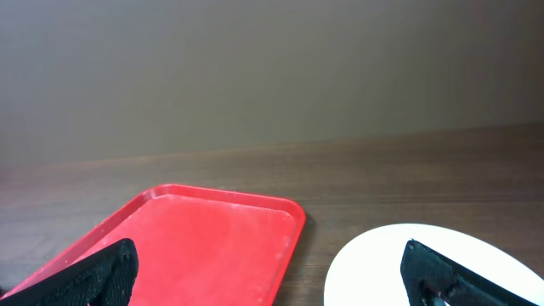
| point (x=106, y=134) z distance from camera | 0.643 meters |
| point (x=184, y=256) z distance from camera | 0.351 meters |
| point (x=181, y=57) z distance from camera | 0.554 meters |
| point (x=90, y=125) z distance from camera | 0.633 meters |
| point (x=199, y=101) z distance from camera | 0.594 meters |
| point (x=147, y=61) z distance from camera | 0.561 meters |
